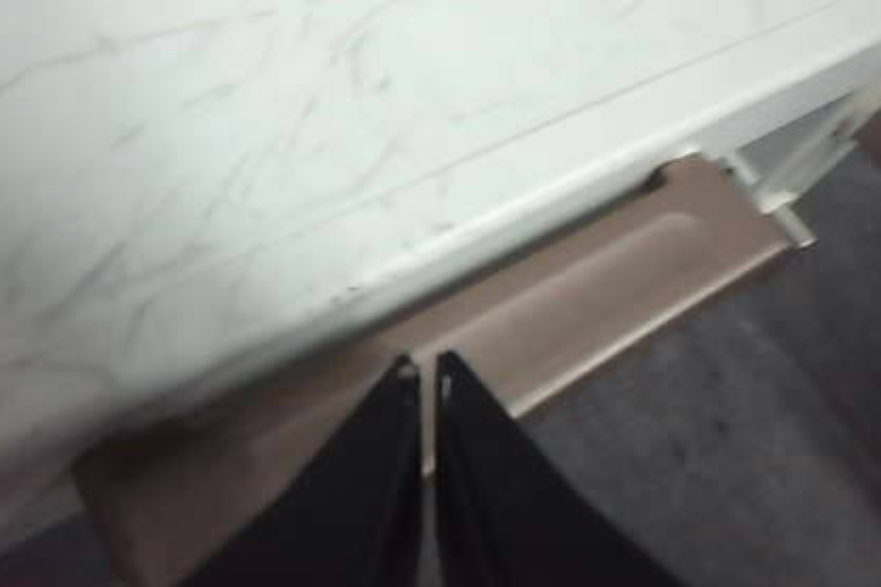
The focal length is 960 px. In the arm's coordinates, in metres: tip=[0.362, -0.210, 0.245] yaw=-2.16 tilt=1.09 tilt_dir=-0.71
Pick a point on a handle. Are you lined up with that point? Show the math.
Handle: pixel (584, 313)
Going straight down, the gripper lands at: (416, 376)
Gap right in the picture ≈ 0.033 m
Gap up in the picture ≈ 0.023 m
Picture right, in the arm's axes = (cos(yaw), sin(yaw)) = (cos(-2.16), sin(-2.16)) = (-0.556, -0.831)
Picture up, in the arm's axes = (-sin(yaw), cos(yaw)) = (0.831, -0.556)
Move = gap right × picture right + gap up × picture up = 0.033 × (-0.556, -0.831) + 0.023 × (0.831, -0.556) = (0.001, -0.040) m
Target = tip + move = (0.362, -0.210) + (0.001, -0.040) = (0.363, -0.250) m
Length of the move = √(0.001² + (-0.040)²) = 0.040 m
Lined up (within 0.02 m)? 0.040 ≥ 0.02, so no
